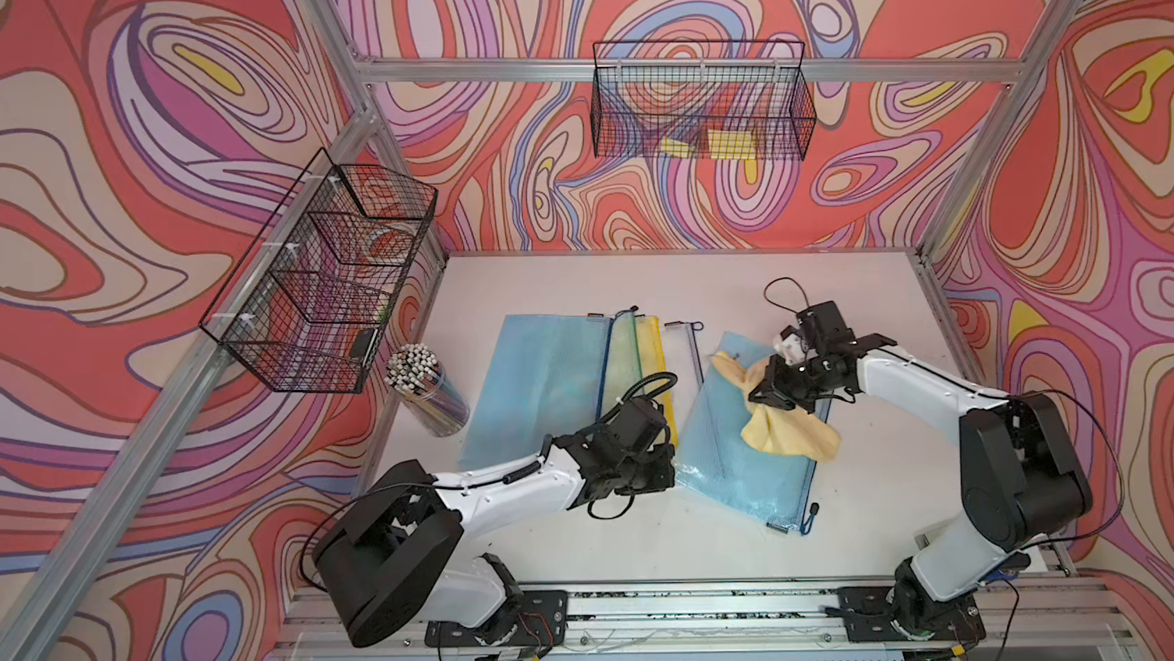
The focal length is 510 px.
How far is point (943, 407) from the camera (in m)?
0.536
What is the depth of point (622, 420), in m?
0.681
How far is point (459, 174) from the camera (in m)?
1.101
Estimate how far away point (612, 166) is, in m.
1.094
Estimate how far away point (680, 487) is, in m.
0.862
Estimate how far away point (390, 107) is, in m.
0.973
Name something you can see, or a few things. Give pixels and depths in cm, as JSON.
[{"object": "white blue-zip document bag", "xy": [684, 343], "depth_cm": 106.8}, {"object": "clear pencil holder cup", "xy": [415, 373], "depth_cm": 80.9}, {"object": "yellow document bag", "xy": [650, 345], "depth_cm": 105.2}, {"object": "green zip document bag", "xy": [623, 369], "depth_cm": 101.2}, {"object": "blue document bag", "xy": [541, 379], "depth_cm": 101.3}, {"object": "yellow sponge in basket", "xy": [734, 140], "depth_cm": 93.0}]
